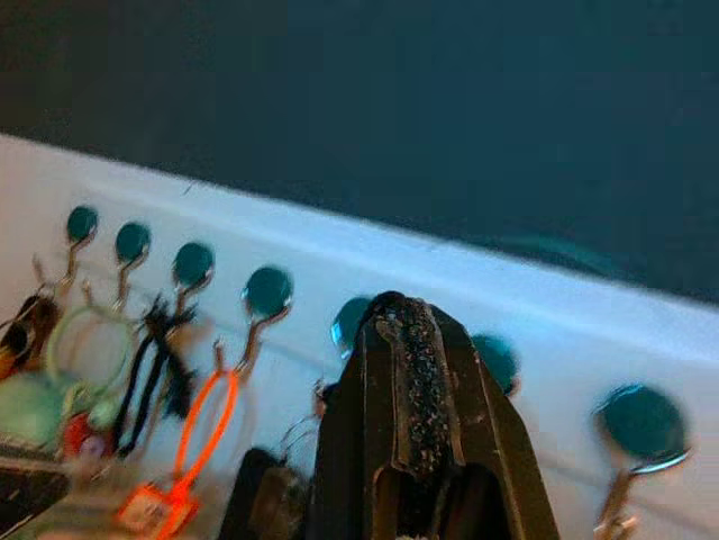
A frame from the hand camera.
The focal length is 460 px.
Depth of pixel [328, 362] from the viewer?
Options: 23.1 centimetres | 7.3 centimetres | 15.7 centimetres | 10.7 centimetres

15.7 centimetres

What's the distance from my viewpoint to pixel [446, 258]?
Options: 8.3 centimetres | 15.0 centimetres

15.0 centimetres

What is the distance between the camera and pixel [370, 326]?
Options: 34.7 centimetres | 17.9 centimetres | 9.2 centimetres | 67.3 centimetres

9.2 centimetres

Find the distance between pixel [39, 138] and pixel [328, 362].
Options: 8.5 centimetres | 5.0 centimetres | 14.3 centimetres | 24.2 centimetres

24.2 centimetres

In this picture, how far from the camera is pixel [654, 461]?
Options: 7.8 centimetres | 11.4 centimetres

11.4 centimetres

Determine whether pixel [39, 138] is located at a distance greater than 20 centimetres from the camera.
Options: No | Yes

Yes

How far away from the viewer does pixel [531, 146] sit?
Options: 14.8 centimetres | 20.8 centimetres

14.8 centimetres

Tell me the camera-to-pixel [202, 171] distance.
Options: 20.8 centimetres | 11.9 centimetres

20.8 centimetres

